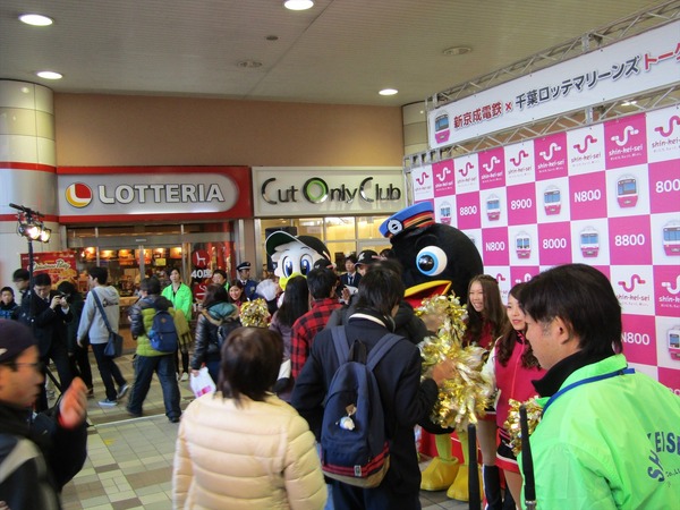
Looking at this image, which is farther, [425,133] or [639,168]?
[425,133]

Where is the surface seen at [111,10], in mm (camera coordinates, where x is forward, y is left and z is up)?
(7566, 2820, 3016)

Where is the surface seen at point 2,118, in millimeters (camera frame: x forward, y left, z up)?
(10281, 5658, 2292)

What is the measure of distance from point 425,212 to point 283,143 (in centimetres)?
859

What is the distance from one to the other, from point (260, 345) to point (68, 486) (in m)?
3.75

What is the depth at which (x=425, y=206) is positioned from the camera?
4.85 m

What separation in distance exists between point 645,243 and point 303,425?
2973 millimetres

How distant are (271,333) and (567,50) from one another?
11.8 feet

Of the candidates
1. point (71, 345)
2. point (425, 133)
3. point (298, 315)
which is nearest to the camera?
point (298, 315)

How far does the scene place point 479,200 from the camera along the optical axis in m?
5.45

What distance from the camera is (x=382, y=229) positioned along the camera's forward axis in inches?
194

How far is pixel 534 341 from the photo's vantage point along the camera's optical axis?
1.53m

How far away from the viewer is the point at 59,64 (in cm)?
965

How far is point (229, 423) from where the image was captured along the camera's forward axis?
6.83ft

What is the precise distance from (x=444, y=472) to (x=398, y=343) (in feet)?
7.02

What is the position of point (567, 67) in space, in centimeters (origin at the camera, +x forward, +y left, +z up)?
(458, -170, 140)

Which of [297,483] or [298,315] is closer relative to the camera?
[297,483]

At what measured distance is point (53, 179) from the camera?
11.1 m

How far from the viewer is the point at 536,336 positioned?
151 centimetres

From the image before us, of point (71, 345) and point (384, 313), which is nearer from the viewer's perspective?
point (384, 313)

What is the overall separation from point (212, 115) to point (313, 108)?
2.19m

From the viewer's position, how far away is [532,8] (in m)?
8.30

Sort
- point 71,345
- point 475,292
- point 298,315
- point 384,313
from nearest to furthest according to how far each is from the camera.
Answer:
point 384,313 < point 475,292 < point 298,315 < point 71,345
